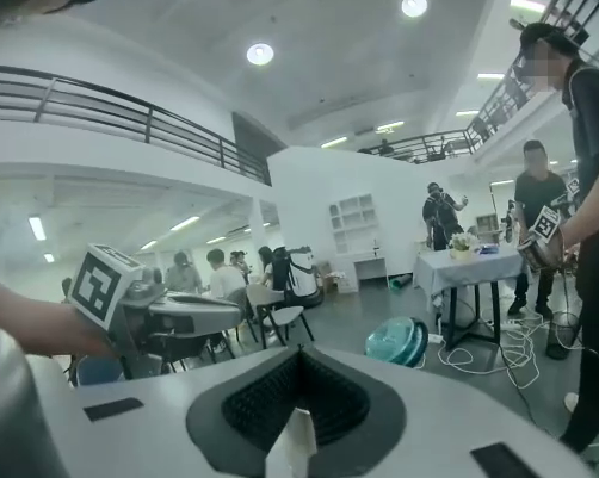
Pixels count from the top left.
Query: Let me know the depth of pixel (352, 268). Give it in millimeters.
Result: about 3655 mm
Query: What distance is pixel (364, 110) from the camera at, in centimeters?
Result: about 640 cm
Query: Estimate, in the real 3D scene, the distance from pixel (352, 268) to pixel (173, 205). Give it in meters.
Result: about 4.18 m
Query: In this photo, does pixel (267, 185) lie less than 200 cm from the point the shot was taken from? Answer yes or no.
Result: no
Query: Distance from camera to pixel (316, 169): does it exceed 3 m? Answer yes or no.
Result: yes
